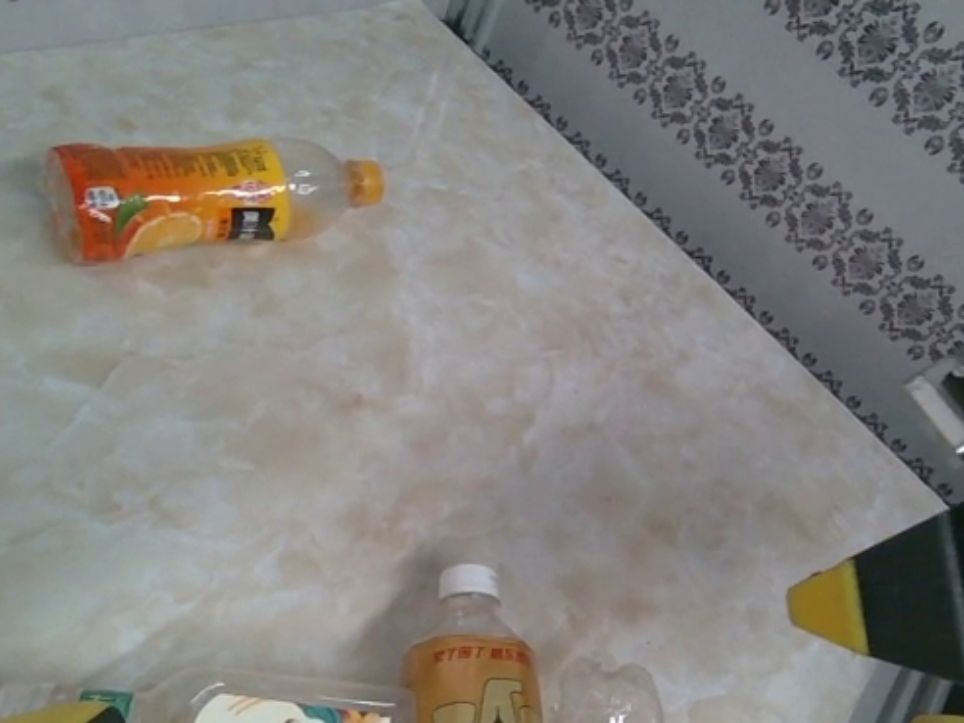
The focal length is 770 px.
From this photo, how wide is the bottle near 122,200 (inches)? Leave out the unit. 2.1
